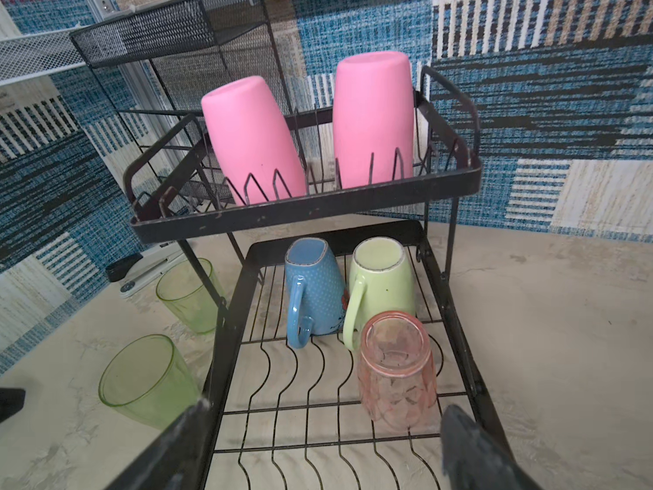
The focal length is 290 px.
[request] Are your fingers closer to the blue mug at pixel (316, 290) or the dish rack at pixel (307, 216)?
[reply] The dish rack
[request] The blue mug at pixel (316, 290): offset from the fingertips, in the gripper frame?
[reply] Left 12 mm, down 107 mm, forward 247 mm
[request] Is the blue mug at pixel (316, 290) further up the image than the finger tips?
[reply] Yes
